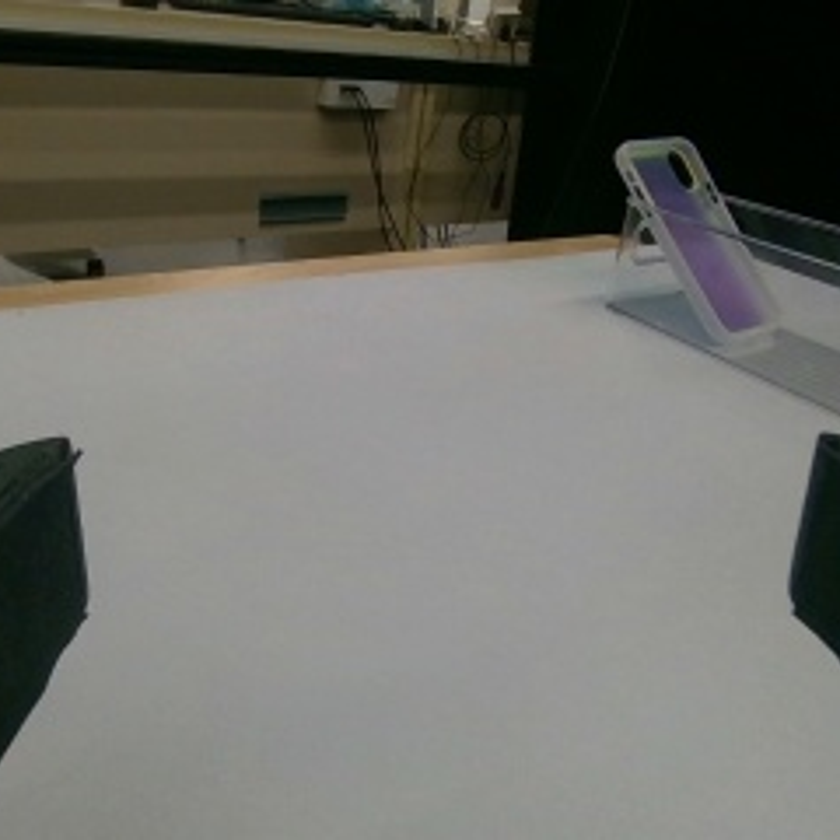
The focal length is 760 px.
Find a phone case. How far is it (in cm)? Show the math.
Location: (659, 166)
Endpoints: (648, 142), (751, 341)
Size in pixels = sqrt((751 - 648)^2 + (341 - 142)^2) = 224 px
Real size ≈ 15.2 cm
Distance from the camera = focal length * real size / size in pixels = 760 * 15.2 / 224 = 51.6 cm
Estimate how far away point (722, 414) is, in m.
0.39
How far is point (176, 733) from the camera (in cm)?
19.2
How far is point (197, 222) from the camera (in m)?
1.54
